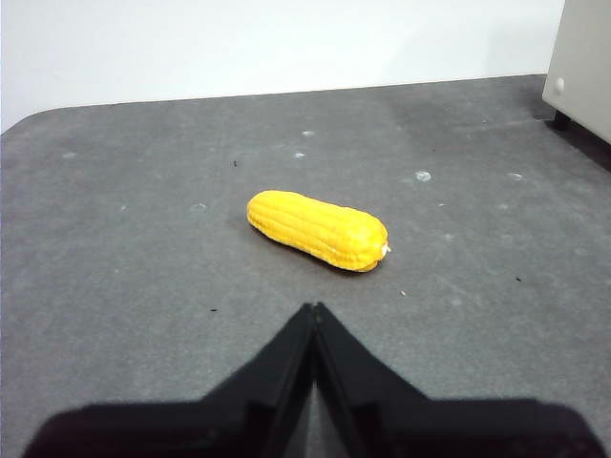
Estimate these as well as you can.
Hey, is the corn within 4.4 inches of your fingertips right now?
A) Yes
B) No
B
